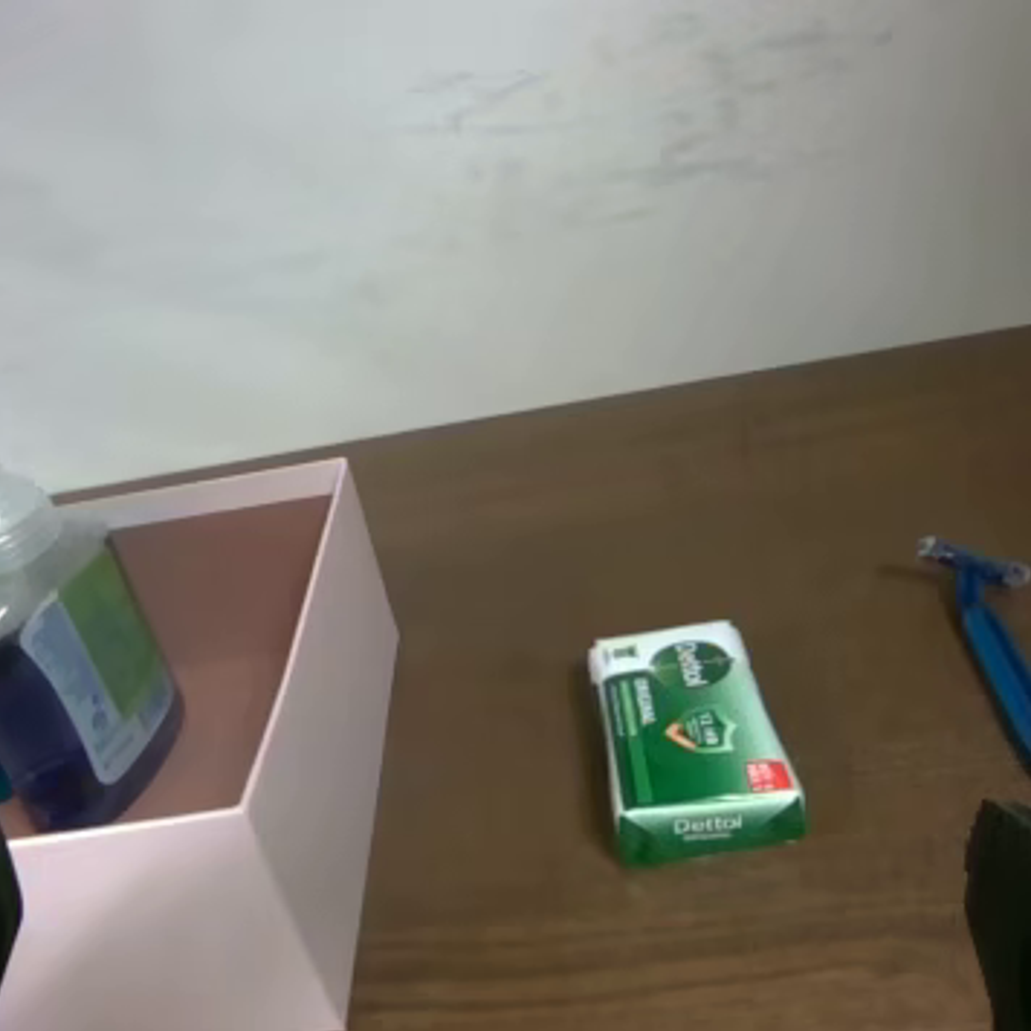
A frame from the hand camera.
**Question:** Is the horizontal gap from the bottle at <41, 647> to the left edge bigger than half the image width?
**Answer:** No.

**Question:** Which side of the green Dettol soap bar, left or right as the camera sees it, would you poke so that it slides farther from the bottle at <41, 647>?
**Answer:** Left.

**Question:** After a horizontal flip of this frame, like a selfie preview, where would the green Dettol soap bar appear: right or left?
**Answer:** Left.

